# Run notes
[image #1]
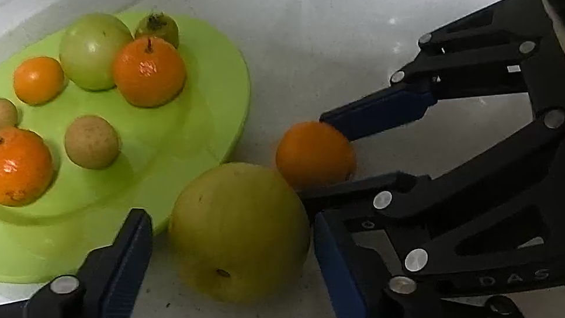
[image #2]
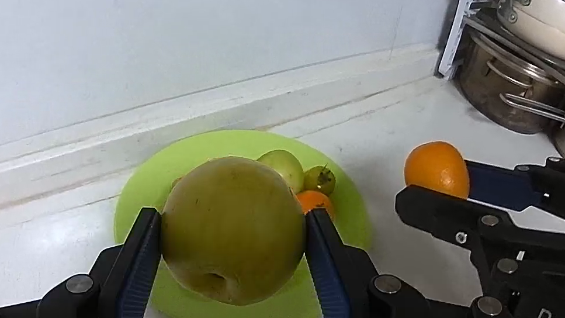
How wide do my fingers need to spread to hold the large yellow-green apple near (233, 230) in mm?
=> 45mm
